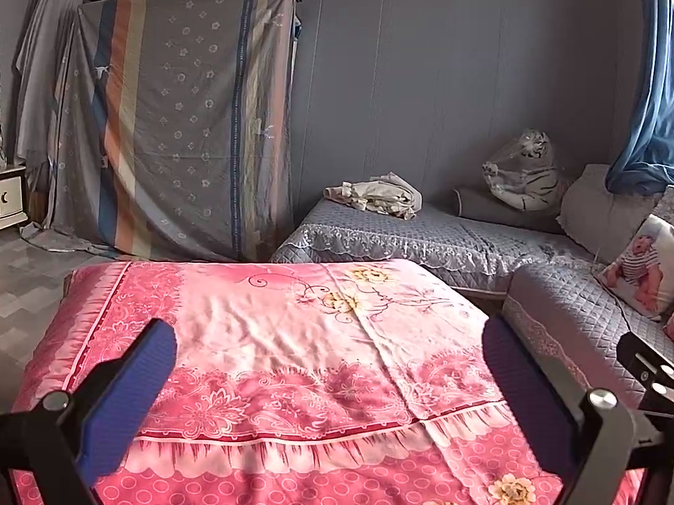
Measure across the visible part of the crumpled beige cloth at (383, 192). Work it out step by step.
Actual size ≈ 45.0 cm
Edge pixels: (341, 184), (421, 200)
Size in pixels = √((421 - 341)² + (200 - 184)²) = 82 px
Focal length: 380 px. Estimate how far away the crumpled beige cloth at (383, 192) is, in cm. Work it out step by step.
Depth = focal length · actual size / size in pixels = 380 · 45.0 / 82 = 208.5 cm
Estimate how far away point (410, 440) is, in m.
0.353
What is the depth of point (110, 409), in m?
0.073
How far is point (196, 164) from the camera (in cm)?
202.7
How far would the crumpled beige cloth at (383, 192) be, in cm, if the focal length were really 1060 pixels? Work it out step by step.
Depth = focal length · actual size / size in pixels = 1060 · 45.0 / 82 = 581.7 cm
